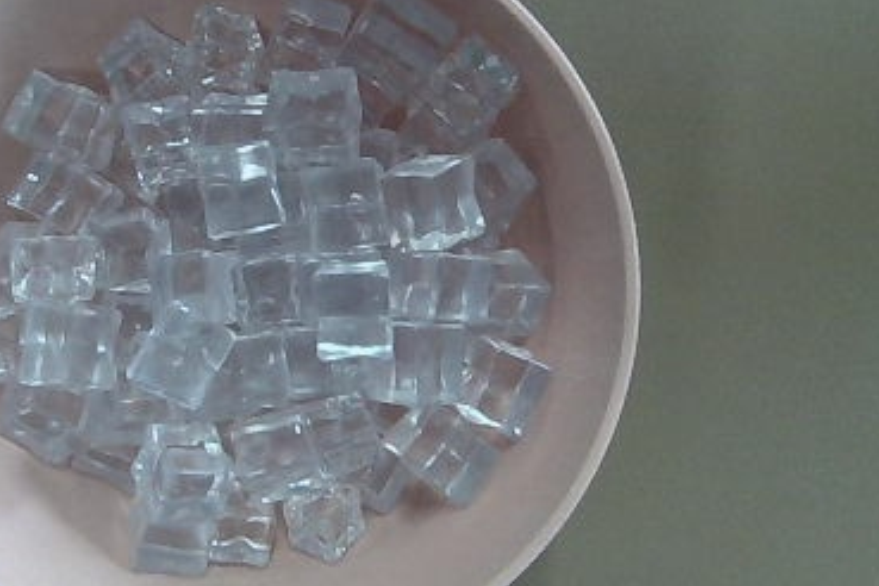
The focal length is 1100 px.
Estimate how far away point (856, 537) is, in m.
0.375
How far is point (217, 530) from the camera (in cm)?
33.1
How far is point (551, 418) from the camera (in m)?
0.315
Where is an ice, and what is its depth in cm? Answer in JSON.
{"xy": [429, 191], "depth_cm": 31.2}
